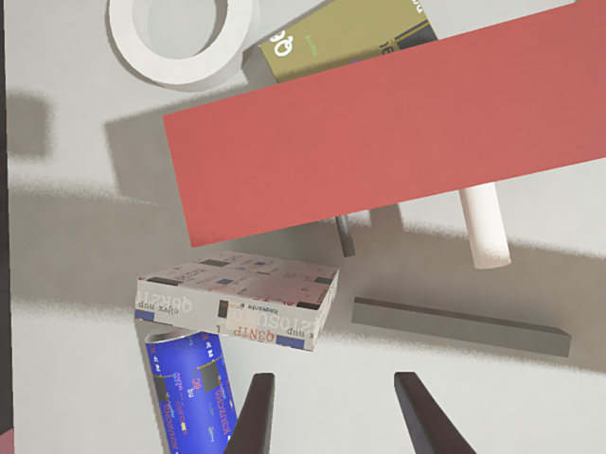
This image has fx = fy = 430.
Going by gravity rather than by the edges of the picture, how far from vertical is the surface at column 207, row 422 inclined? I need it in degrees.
54 deg.
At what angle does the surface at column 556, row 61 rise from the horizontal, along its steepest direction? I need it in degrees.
0 deg.
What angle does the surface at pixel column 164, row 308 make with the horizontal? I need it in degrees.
0 deg.
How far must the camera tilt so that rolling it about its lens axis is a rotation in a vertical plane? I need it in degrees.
81 deg.
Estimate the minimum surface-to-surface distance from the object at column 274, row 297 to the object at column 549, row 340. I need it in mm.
15 mm.
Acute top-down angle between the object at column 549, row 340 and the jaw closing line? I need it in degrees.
8 deg.
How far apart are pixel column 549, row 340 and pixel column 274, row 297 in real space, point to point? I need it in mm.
206 mm.
